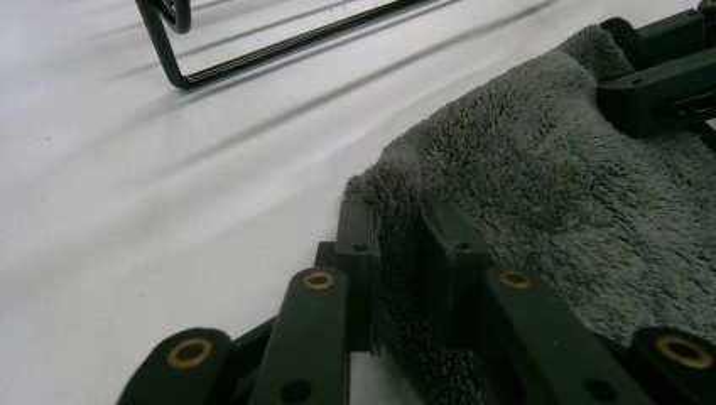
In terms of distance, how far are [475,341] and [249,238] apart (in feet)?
0.221

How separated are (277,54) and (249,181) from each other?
0.053 metres

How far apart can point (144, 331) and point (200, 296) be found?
0.050 ft

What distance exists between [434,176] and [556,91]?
55 millimetres

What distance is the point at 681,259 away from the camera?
99 mm

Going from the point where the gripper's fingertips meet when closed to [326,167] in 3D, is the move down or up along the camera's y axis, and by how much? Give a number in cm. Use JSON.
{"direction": "up", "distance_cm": 1.9}

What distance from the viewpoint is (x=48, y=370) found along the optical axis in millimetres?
86

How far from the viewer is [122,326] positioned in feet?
0.303

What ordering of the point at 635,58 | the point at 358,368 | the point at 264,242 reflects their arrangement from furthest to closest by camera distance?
the point at 635,58 → the point at 264,242 → the point at 358,368

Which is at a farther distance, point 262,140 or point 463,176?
point 262,140

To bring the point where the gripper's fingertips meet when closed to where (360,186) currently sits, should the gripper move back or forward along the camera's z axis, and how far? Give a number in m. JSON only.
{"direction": "back", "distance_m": 0.020}

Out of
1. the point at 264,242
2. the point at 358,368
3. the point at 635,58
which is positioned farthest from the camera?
the point at 635,58

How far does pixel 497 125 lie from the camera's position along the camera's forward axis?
10.6cm

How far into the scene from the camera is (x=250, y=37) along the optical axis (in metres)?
0.137

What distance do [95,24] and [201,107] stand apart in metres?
0.048

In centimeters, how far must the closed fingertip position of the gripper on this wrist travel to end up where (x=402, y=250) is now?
2.3

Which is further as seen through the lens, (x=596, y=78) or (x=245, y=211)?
(x=596, y=78)

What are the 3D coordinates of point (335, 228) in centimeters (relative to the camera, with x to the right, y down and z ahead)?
(-0.7, 0.8, 11.5)

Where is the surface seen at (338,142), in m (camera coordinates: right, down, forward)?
(-0.007, -0.021, 0.128)

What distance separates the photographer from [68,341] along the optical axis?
0.291ft

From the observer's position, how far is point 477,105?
105mm

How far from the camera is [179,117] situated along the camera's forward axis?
11.8 centimetres

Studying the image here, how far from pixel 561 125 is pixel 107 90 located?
143 mm

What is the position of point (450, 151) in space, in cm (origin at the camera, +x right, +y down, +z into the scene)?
(2.5, -1.4, 10.0)

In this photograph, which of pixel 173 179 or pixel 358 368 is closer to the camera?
pixel 358 368

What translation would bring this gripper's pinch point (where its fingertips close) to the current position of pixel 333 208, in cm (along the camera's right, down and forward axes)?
(-1.8, -0.6, 0.4)

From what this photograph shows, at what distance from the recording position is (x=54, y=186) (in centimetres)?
10.2
